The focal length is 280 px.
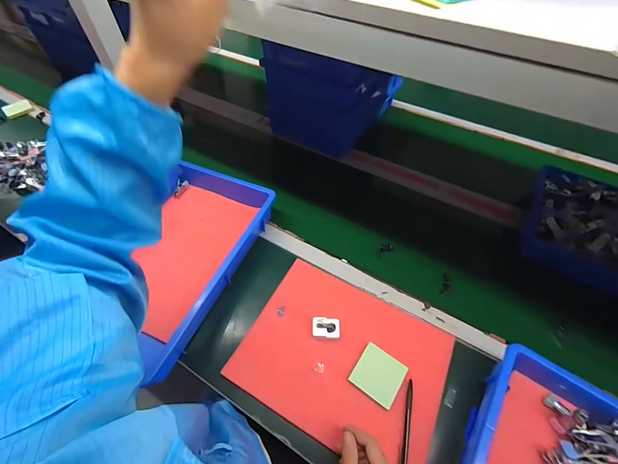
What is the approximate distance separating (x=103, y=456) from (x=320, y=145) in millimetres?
869

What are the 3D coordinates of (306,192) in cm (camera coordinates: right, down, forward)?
(-1.2, -15.8, 112.2)

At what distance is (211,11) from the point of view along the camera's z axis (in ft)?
0.690

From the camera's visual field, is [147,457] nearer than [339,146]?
Yes

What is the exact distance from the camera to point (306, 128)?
2.945ft

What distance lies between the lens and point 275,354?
513 millimetres

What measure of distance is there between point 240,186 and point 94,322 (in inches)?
18.33

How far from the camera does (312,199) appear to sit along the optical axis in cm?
113.3

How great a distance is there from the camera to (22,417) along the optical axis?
17.7 centimetres

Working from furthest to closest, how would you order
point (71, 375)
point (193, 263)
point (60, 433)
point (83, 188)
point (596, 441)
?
point (193, 263) > point (596, 441) > point (83, 188) > point (71, 375) > point (60, 433)

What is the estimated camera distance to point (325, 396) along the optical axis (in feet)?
1.554

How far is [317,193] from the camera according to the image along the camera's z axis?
1.118 m

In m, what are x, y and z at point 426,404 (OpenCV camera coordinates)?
(0.191, 0.281, 0.463)

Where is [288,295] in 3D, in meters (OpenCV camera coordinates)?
(-0.042, 0.127, 0.569)

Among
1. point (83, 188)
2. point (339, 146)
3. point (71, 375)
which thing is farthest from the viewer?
point (339, 146)

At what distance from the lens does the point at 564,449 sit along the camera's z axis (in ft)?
1.378

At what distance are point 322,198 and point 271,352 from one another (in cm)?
71.0

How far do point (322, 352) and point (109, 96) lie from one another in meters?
0.470

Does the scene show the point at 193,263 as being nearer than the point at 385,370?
No

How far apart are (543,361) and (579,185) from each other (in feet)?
1.498

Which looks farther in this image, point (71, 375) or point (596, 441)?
point (596, 441)

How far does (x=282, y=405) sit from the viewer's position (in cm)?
47.0

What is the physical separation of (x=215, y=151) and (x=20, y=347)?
946 mm
